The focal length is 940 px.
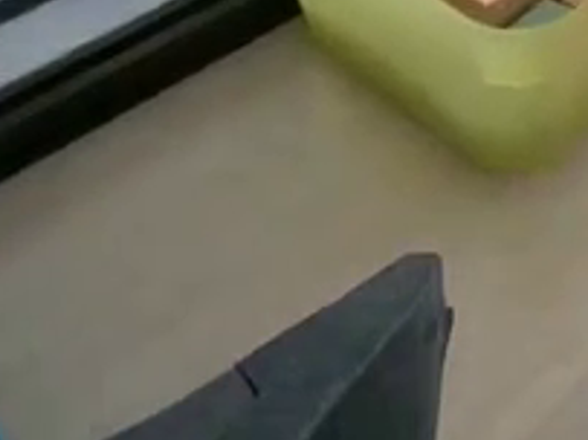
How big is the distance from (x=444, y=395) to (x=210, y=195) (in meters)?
0.101

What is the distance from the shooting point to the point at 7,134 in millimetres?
317

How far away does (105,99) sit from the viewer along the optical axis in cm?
32.8

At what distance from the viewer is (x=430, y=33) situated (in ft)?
0.852

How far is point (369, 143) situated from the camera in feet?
1.011

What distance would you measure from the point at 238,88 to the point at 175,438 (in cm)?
27.0

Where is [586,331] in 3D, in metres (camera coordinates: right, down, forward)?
(0.080, 0.032, 0.253)

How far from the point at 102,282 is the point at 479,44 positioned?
128 mm

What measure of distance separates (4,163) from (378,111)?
11.6 cm

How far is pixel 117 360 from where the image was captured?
27.5cm

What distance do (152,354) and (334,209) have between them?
6.6cm

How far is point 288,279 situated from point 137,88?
0.307ft

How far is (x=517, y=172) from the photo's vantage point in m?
0.291

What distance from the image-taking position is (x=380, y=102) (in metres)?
0.318

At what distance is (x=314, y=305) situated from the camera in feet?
0.898

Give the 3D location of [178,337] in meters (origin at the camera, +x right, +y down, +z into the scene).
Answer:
(-0.029, 0.032, 0.276)

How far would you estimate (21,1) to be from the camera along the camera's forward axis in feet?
5.837

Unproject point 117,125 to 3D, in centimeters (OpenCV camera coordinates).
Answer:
(-5.5, -3.2, 33.1)
